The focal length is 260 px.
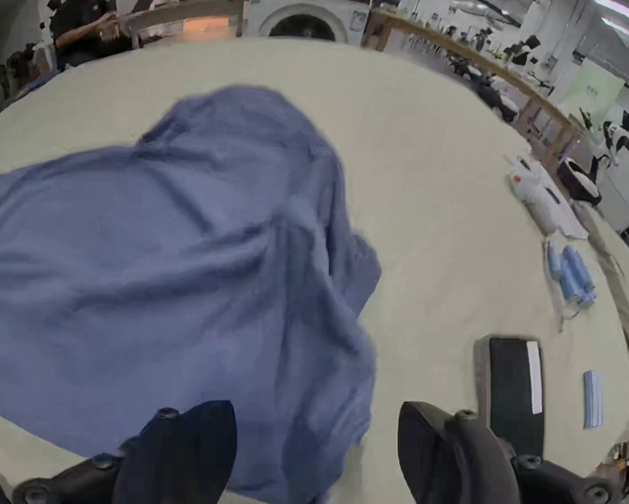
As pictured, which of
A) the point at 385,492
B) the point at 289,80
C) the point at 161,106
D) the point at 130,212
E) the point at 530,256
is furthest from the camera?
the point at 289,80

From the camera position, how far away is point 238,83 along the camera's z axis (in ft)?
1.253

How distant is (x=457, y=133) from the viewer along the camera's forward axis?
0.413 metres

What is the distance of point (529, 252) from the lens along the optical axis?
0.847ft

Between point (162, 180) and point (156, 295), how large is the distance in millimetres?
121

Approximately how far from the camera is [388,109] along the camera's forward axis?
0.396 meters

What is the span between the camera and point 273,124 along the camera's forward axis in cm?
28.7

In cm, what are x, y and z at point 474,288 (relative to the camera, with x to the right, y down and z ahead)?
(14.9, 2.9, 20.7)

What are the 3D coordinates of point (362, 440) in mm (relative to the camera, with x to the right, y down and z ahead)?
(30, 116, 129)

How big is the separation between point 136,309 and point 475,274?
29.2cm

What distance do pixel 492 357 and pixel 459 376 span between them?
0.031 metres

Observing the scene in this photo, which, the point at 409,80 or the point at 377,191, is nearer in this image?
the point at 377,191

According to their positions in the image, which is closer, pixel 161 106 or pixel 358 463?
pixel 358 463

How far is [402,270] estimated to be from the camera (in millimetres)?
204

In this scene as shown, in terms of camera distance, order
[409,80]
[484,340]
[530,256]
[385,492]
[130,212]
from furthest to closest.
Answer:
[409,80] > [530,256] > [130,212] > [484,340] > [385,492]

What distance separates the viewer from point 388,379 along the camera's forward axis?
153 mm

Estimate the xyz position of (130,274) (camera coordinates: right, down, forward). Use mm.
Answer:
(-136, 12, 158)

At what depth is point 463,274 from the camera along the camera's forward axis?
0.214m

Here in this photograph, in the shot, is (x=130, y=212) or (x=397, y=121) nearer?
(x=130, y=212)

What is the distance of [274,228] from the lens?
19.6 centimetres

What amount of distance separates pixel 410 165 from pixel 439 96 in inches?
17.67

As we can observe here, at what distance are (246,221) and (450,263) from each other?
0.602 feet

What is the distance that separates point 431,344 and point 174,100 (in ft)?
1.539
